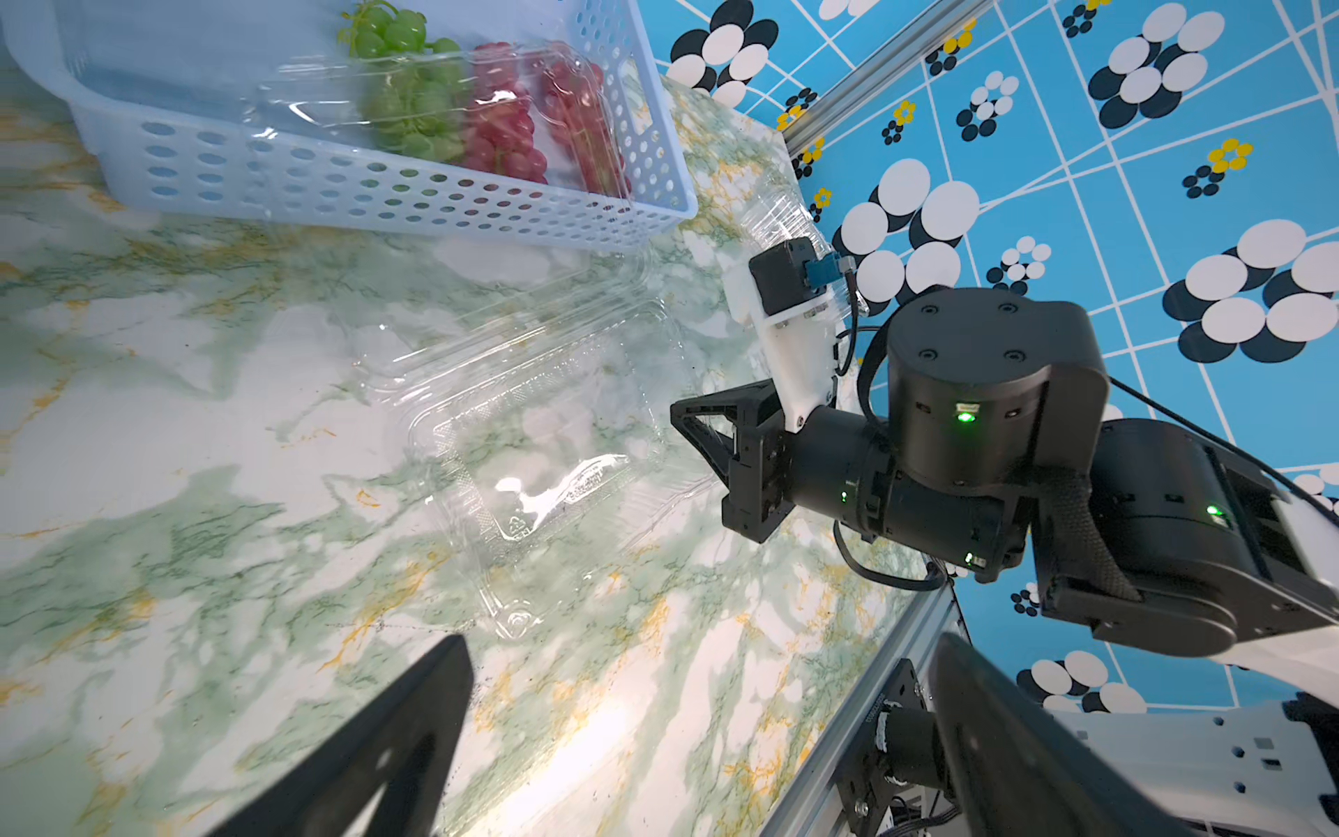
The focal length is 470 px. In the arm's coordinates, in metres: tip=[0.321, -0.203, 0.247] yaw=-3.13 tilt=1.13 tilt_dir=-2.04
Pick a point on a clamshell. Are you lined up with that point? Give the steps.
Clamshell: at (542, 464)
Spot straight below the gripper: (379, 648)
Error right in the image ≈ 0.073 m
Error up in the image ≈ 0.108 m
Image right, in the arm's axes = (cos(yaw), sin(yaw)) = (cos(-3.13), sin(-3.13)) = (-1.000, -0.012)
Image up, in the arm's axes = (-sin(yaw), cos(yaw)) = (0.012, -1.000)
Move = error right × image right + error up × image up = 0.073 × (-1.000, -0.012) + 0.108 × (0.012, -1.000) = (-0.072, -0.109) m
Target = tip + move = (0.321, -0.203) + (-0.072, -0.109) = (0.249, -0.312) m
Distance to move = √((-0.072)² + (-0.109)²) = 0.131 m
Lined up (within 0.02 m)? 0.131 ≥ 0.02, so no
